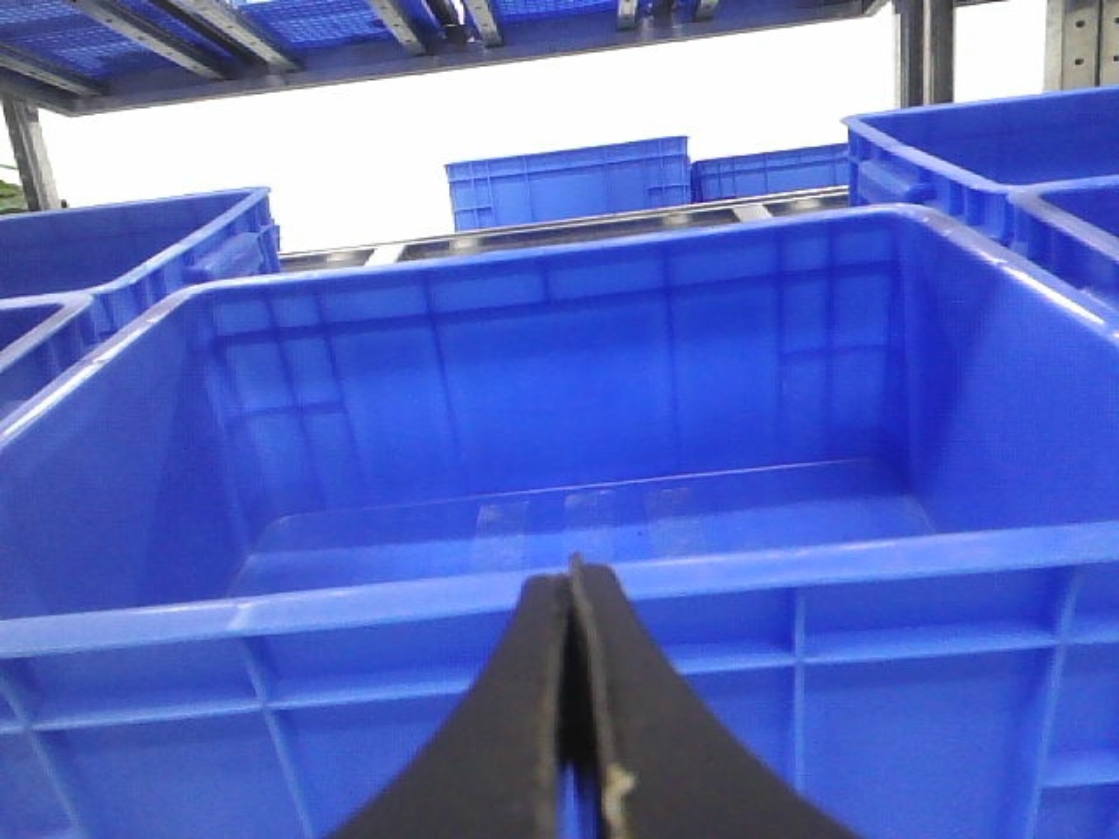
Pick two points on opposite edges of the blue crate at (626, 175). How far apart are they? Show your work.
True size ≈ 42.9 cm
Edge pixels: (451, 198), (687, 169)
Apparent size = √((687 − 451)² + (198 − 169)²) = 238 px
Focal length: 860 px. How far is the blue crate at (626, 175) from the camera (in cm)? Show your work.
Depth = focal length × true size ÷ apparent size = 860 × 42.9 ÷ 238 = 155.0 cm
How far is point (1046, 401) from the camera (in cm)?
34.6
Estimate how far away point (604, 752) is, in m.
0.074
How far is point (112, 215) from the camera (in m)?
0.826
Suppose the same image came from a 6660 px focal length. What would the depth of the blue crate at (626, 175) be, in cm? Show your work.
Depth = focal length × true size ÷ apparent size = 6660 × 42.9 ÷ 238 = 1200.5 cm
